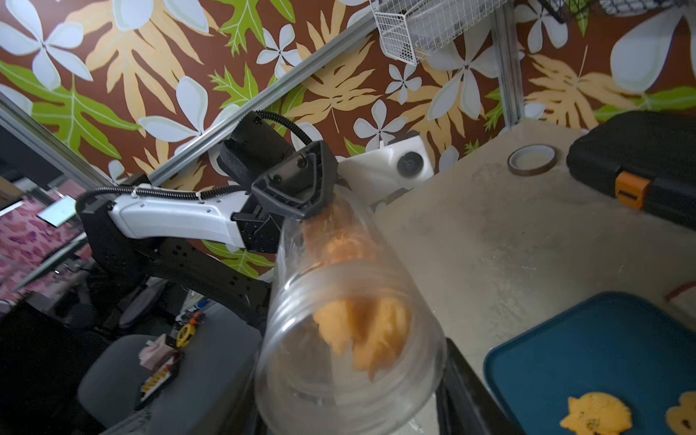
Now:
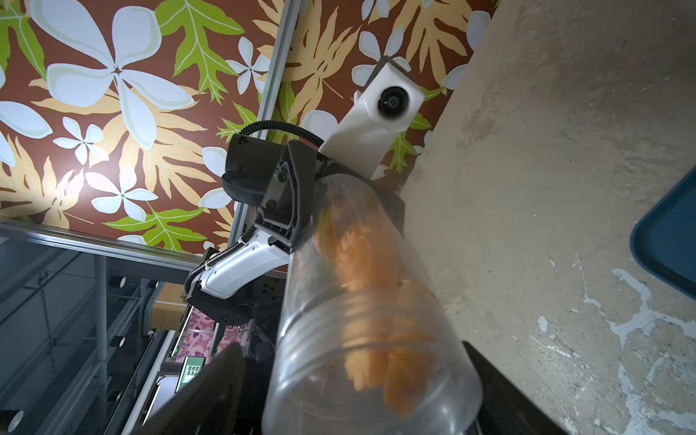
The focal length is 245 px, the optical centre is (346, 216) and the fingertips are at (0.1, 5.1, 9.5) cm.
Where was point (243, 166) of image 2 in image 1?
[247, 142]
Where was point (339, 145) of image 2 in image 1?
[351, 171]
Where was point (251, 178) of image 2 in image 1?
[247, 156]
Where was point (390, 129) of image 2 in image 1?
[399, 183]
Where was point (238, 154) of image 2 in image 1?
[248, 130]
